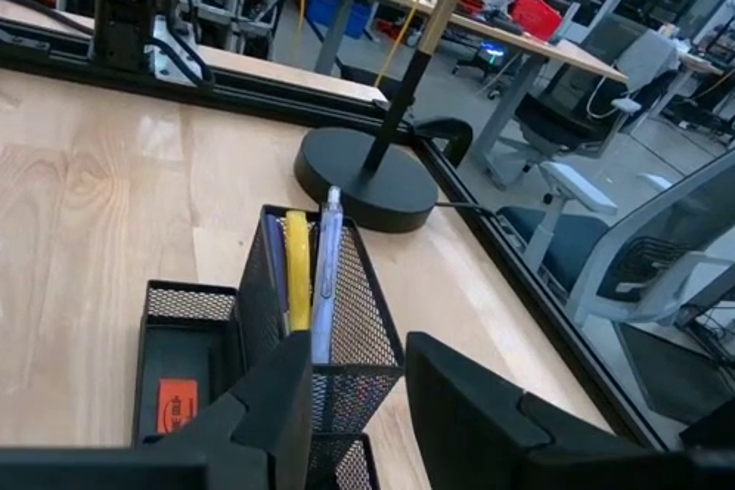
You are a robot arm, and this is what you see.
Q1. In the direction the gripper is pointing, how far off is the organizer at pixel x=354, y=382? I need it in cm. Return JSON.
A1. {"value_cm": 6.9}

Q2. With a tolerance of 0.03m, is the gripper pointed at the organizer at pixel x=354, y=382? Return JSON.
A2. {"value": false}

